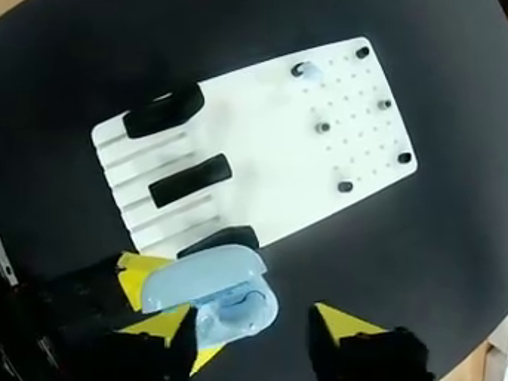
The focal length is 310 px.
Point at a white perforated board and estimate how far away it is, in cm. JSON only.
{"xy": [262, 116], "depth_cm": 27.8}
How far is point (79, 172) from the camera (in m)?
0.248
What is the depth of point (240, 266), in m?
0.107
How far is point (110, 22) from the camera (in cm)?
24.7
